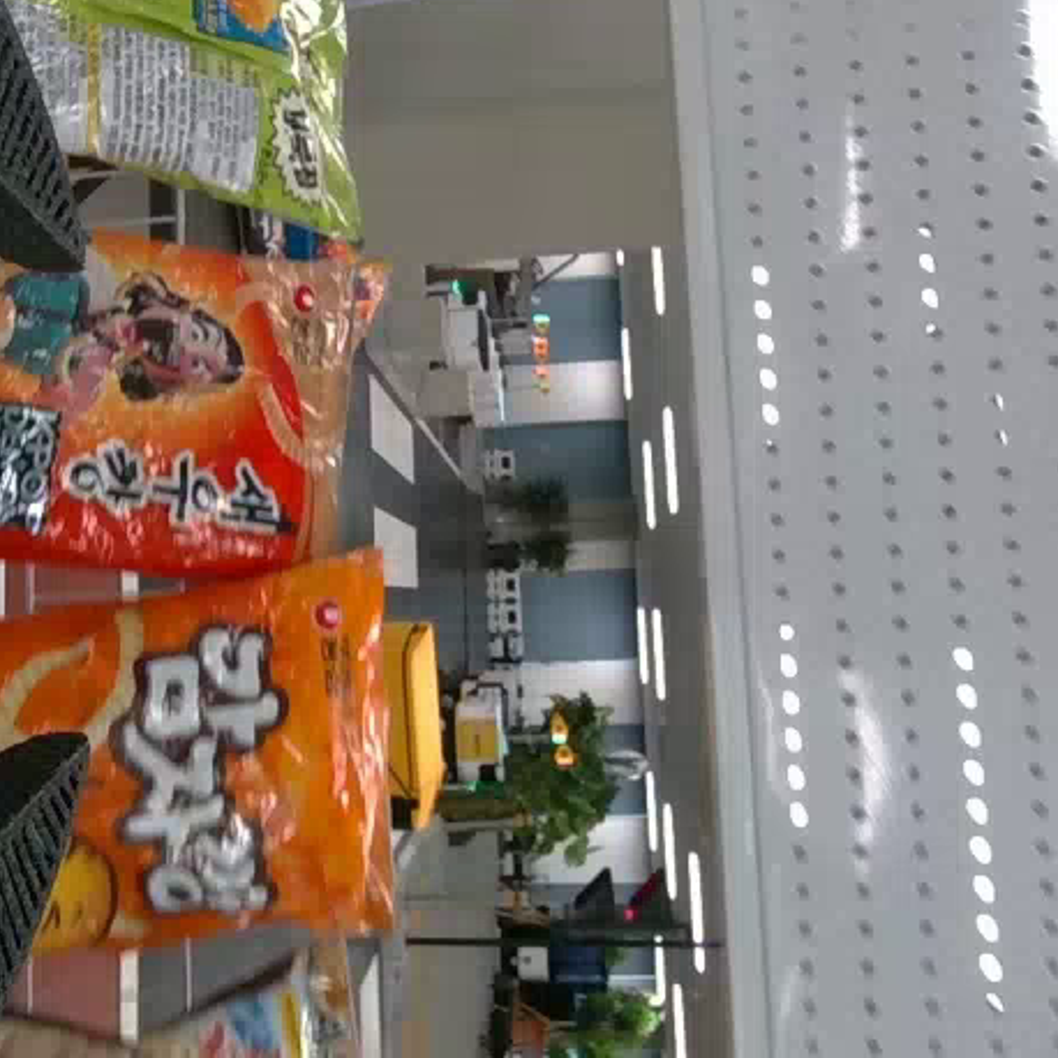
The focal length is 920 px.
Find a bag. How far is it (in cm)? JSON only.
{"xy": [225, 701], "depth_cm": 36.6}
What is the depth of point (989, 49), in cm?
40.8
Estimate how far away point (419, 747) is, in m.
3.342
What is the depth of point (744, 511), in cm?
40.2
